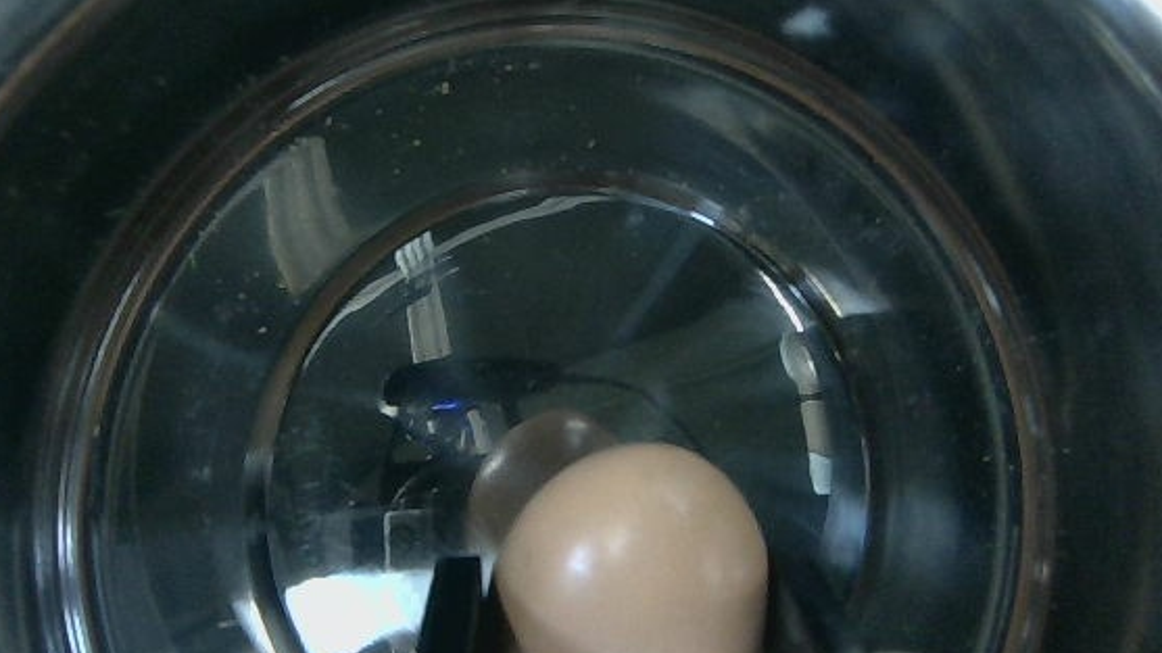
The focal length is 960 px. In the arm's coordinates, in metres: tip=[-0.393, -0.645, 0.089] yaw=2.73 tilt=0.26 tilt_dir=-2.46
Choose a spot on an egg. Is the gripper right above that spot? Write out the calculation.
Egg: pixel (626, 597)
Spot straight below the gripper: (622, 612)
Error right in the image ≈ -0.003 m
Error up in the image ≈ 0.006 m
Image right, in the arm's axes = (cos(yaw), sin(yaw)) = (cos(2.73), sin(2.73)) = (-0.916, 0.400)
Image up, in the arm's axes = (-sin(yaw), cos(yaw)) = (-0.400, -0.916)
Move = error right · image right + error up · image up = -0.003 · (-0.916, 0.400) + 0.006 · (-0.400, -0.916) = (0.000, -0.007) m
Target = tip + move = (-0.393, -0.645) + (0.000, -0.007) = (-0.393, -0.652) m
Distance to move = √(0.000² + (-0.007)²) = 0.007 m
Lined up (within 0.02 m)? 0.007 < 0.02, so yes
